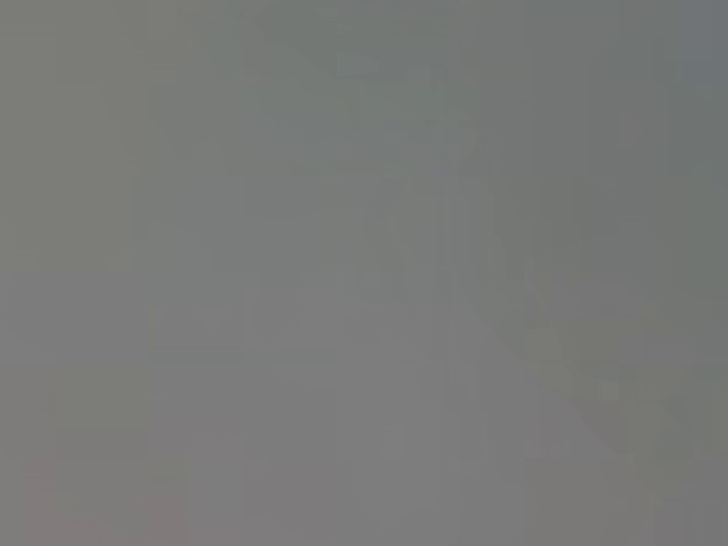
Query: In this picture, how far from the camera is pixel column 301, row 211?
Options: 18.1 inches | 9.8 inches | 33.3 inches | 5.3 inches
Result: 9.8 inches
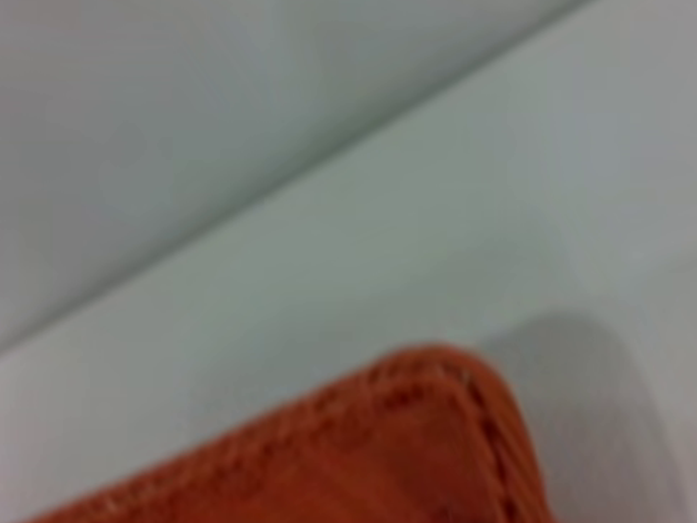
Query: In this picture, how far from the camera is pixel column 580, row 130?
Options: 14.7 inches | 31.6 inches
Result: 14.7 inches
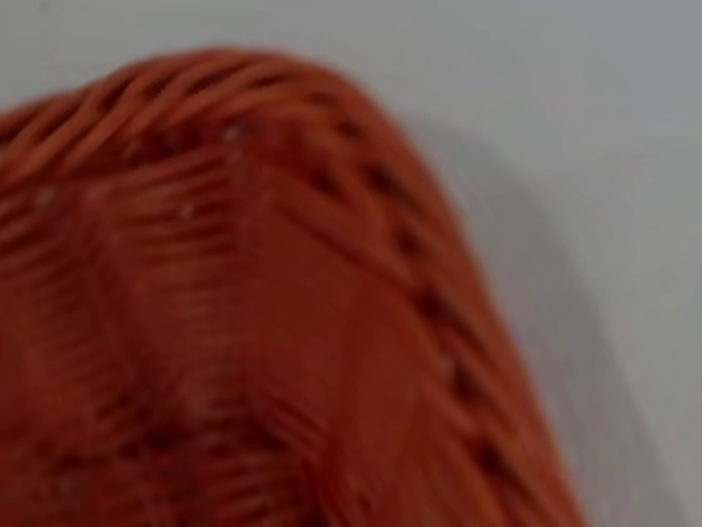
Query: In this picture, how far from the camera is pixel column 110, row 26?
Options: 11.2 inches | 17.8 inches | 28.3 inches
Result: 11.2 inches
